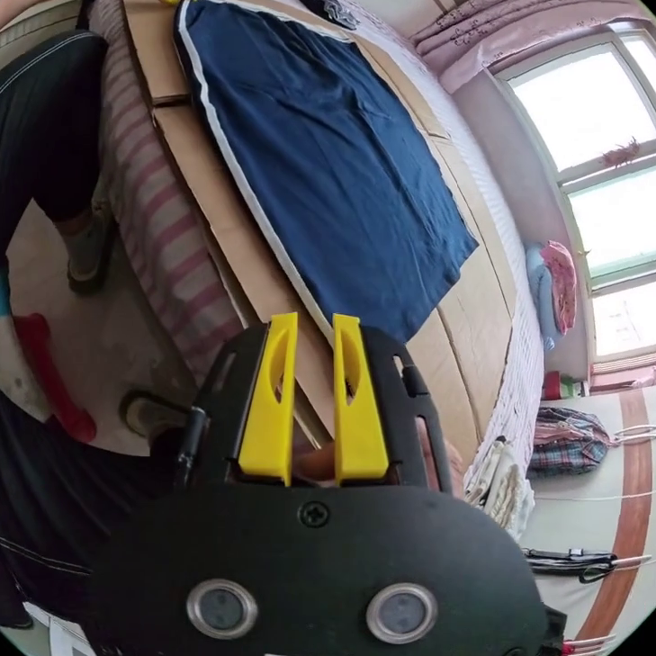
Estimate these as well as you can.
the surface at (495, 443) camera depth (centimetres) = 67.3
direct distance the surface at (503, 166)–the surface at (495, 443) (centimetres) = 239.7
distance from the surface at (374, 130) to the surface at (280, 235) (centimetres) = 39.4
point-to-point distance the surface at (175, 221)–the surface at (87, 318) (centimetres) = 76.4
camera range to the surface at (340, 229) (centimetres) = 32.7
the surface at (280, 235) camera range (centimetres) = 25.9
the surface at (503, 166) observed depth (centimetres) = 172.9
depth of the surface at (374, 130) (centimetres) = 43.4
